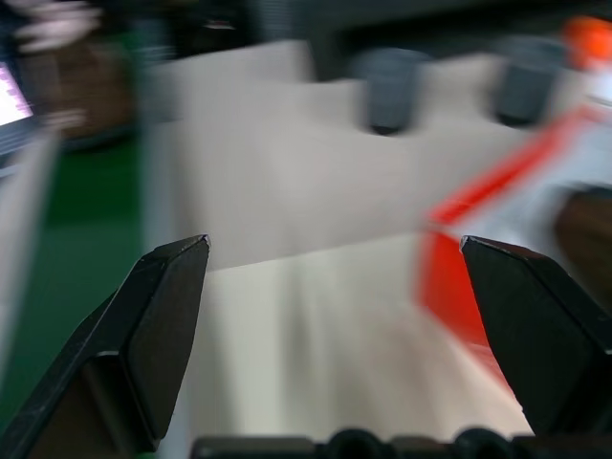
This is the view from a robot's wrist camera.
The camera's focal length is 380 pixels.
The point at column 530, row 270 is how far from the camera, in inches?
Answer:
3.0 in.
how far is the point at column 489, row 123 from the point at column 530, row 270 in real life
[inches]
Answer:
12.4 in.
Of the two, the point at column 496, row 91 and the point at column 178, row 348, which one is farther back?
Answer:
The point at column 496, row 91.
